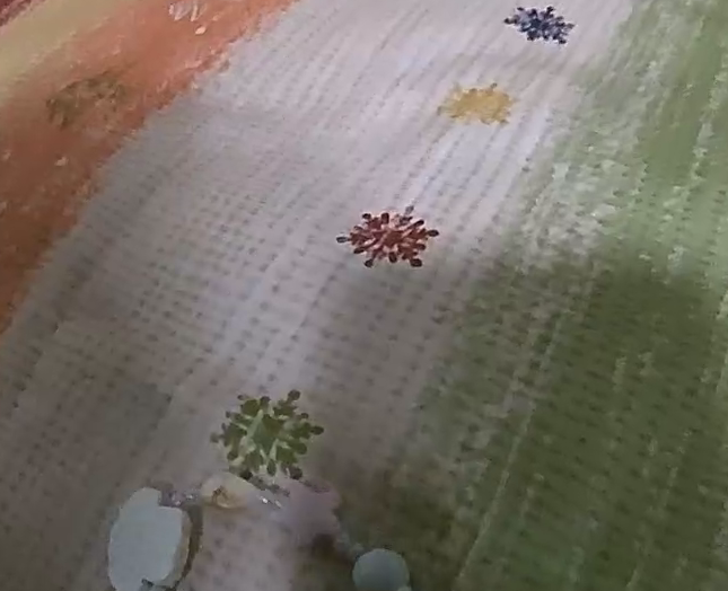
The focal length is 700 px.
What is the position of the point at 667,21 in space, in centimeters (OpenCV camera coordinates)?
(11.0, -11.1, 23.5)

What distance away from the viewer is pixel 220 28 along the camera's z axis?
0.252 m

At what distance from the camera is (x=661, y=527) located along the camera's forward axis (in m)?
0.122

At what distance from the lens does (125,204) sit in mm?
195

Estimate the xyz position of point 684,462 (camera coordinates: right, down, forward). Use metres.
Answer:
(0.066, 0.033, 0.130)

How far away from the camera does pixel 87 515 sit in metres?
0.138

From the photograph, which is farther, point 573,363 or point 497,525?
point 573,363

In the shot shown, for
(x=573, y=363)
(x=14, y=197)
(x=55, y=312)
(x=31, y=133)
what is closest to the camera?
(x=573, y=363)

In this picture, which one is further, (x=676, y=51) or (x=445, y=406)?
(x=676, y=51)

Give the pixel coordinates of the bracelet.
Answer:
(152, 544)

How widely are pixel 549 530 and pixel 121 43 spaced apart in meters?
0.243

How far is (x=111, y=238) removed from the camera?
0.615 feet

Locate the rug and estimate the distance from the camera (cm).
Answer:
(655,241), 16.7 cm

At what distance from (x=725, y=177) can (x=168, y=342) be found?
0.517 feet

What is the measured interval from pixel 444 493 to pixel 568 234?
0.252ft

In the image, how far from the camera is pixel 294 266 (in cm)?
17.2

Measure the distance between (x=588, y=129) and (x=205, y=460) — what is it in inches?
5.57

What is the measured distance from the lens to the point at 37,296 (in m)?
0.179

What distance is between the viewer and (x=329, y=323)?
0.527 ft
